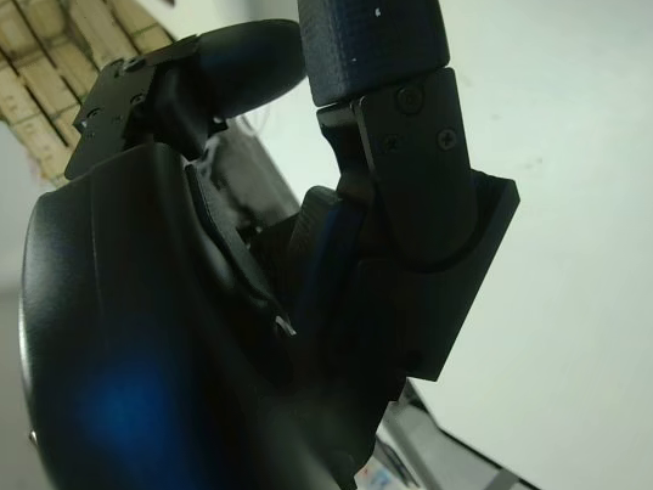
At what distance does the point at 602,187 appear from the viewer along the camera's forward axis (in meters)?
0.234

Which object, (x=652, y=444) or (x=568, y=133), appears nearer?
(x=568, y=133)

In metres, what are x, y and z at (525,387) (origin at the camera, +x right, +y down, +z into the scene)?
(0.227, 0.163, 0.432)

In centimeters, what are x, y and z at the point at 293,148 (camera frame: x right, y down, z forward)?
(-5.1, -14.8, 55.2)

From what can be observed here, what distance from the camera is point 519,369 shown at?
0.420 m

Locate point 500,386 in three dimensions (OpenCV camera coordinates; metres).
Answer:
(0.218, 0.178, 0.475)

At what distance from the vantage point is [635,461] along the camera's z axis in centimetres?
35.5

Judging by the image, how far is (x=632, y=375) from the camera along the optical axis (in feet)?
0.978

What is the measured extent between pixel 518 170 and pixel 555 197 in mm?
30

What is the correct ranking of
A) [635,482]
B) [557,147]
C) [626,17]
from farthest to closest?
1. [635,482]
2. [557,147]
3. [626,17]

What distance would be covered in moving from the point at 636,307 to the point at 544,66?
17.6 cm

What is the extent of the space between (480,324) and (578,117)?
268mm

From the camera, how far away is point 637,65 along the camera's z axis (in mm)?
184

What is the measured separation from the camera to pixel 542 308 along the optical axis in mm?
335

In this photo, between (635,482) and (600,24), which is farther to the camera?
(635,482)

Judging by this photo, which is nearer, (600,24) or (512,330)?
(600,24)

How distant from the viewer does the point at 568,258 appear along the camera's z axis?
284mm

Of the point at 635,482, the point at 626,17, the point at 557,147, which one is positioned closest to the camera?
the point at 626,17

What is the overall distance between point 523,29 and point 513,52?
14mm

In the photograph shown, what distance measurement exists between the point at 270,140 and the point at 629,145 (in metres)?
0.491

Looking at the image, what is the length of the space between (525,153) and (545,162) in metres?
0.014

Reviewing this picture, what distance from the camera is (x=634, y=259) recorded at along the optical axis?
24.5 centimetres

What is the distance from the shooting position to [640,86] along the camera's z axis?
18.9 centimetres
